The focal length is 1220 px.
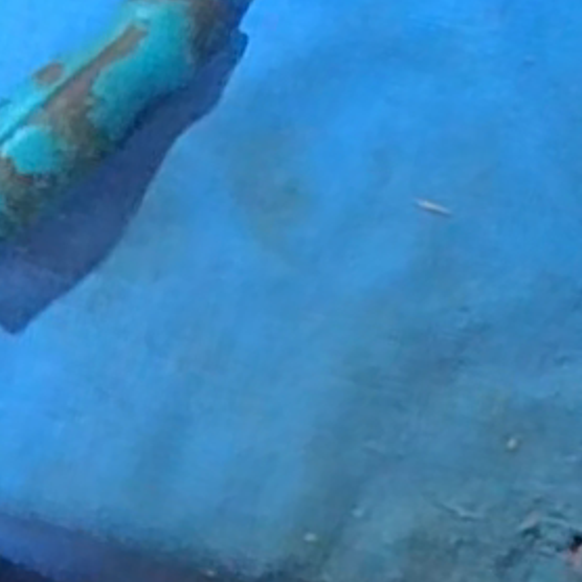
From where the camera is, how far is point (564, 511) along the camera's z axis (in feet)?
1.046

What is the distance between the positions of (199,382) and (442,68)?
0.385 ft

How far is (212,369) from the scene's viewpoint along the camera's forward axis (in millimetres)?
328

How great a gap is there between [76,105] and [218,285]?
63mm

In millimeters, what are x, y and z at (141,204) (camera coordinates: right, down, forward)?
(-42, -24, 339)

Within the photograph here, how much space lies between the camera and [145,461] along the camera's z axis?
0.319 metres

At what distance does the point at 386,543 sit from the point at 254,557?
0.034 m

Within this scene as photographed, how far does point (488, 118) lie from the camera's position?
1.168 ft

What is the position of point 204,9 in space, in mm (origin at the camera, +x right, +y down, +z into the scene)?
(-24, -79, 340)

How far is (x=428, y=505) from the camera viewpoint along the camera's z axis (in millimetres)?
318

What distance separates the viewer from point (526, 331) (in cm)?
33.4

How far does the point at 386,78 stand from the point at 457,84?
2.1cm

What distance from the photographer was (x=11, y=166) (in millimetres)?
311

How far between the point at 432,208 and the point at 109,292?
0.093 metres

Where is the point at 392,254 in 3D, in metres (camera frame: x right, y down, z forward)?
(0.028, -0.010, 0.340)

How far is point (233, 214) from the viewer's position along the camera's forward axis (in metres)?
0.342

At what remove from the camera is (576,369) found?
331mm

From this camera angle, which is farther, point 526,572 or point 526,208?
point 526,208

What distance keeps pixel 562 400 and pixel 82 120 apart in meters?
0.145
